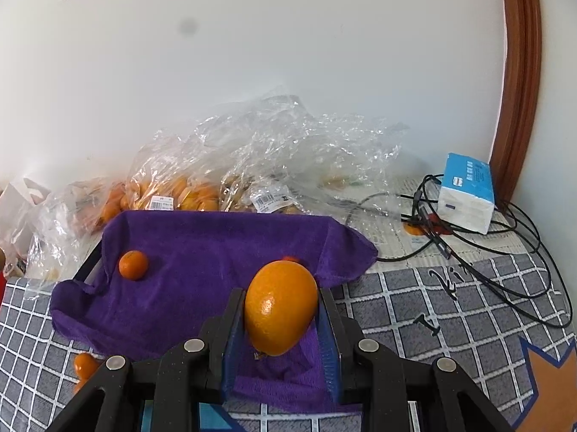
**Question:** The orange at pixel (281, 297) is where the purple towel at pixel (201, 255) needs to go. Does it have to move closer to the camera or farther from the camera? Return JSON.
**Answer:** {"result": "closer"}

**Question:** Does the orange at pixel (281, 297) measure over 6.1 cm across? Return JSON.
**Answer:** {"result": false}

